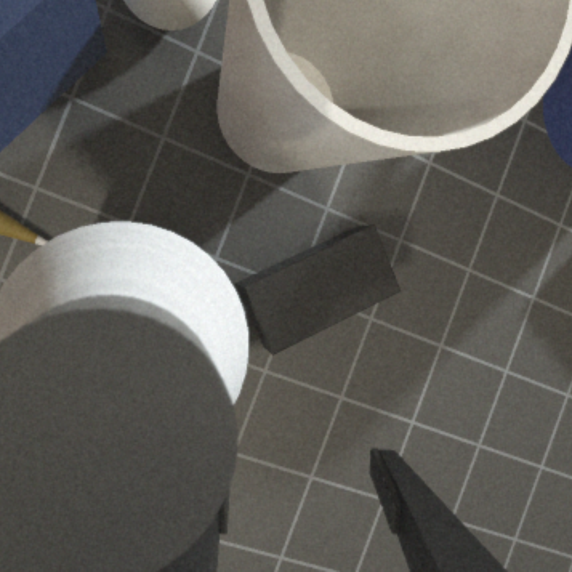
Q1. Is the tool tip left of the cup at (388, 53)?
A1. yep

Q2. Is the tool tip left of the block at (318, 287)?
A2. yep

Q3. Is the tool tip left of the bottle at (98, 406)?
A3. nope

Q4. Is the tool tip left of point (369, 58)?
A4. yep

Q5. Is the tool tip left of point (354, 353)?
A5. yep

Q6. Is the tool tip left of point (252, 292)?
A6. nope

